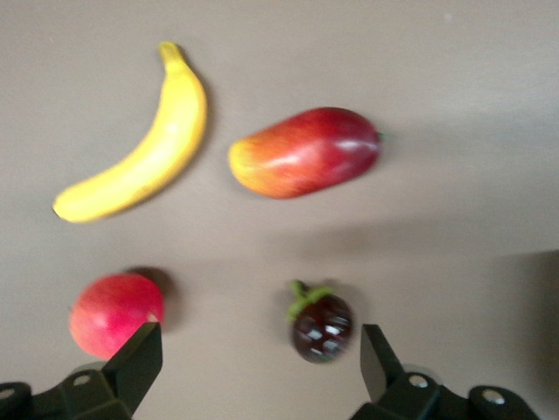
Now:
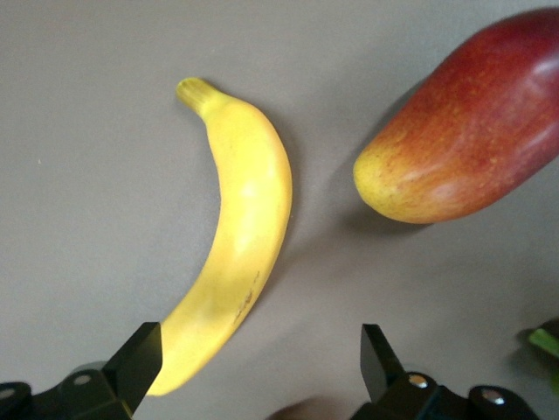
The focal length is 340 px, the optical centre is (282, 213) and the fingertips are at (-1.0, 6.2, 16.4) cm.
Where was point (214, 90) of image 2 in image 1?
[180, 58]
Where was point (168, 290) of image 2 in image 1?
[101, 163]
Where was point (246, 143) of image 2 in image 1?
[182, 100]
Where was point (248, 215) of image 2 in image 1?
[162, 142]
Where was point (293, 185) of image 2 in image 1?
[204, 139]
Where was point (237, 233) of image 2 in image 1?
[152, 149]
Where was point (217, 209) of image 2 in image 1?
[148, 129]
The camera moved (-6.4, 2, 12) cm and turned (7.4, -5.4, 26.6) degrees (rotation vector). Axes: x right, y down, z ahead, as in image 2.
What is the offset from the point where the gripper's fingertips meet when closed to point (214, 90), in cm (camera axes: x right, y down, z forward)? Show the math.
In image 1: (180, 58)
Lens distortion: small
Corrected for the turn = (180, 58) rotated by (-7.4, 5.4, -26.6) degrees = (172, 160)
Parallax in y = 160 - 90 = 70 px
Pixels from centre = 160 - 213 = -53 px
Depth = (focal length * move down - pixels from centre * move ahead) / parallax = (340 * 2 - (-53) * 12) / 70 = (680 - (-636)) / 70 = 1316 / 70 = 18.8 cm
Right of the camera = (x - centre x) * depth / focal length = (214 - 282) * 18.8 / 340 = -3.8 cm
Down from the camera = (y - centre y) * depth / focal length = (90 - 213) * 18.8 / 340 = -6.8 cm
From the fingertips = (right, down, depth) - fingertips = (-3.8, -6.8, 18.8) - (-1.0, 6.2, 16.4) = (-2.8, -13.0, 2.4) cm
If I closed now, would that point be between the fingertips? no
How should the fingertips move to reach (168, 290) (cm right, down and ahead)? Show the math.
In image 1: (101, 163)
Lens distortion: small, but the point shifts too little to triangulate reliably
Depth ~ 22.2 cm
Right of the camera = (x - centre x) * depth / focal length = (168 - 282) * 22.2 / 340 = -7.4 cm
Down from the camera = (y - centre y) * depth / focal length = (290 - 213) * 22.2 / 340 = 5.0 cm
From the fingertips = (right, down, depth) - fingertips = (-7.4, 5.0, 22.2) - (-1.0, 6.2, 16.4) = (-6.4, -1.2, 5.8) cm
If I closed now, would that point be between the fingertips? no
